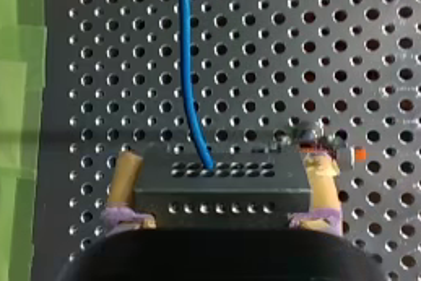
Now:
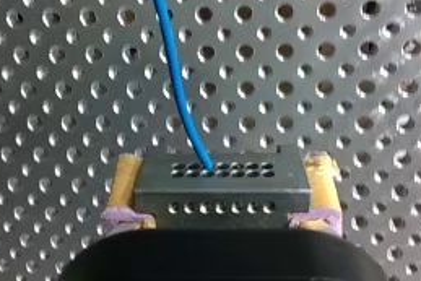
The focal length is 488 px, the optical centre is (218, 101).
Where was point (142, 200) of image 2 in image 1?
moved
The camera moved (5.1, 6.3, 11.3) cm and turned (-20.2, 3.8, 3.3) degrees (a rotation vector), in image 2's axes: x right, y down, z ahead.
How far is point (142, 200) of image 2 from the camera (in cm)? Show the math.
Match in image 1: it moved, so can't triangulate
Estimated depth ≈ 12.6 cm
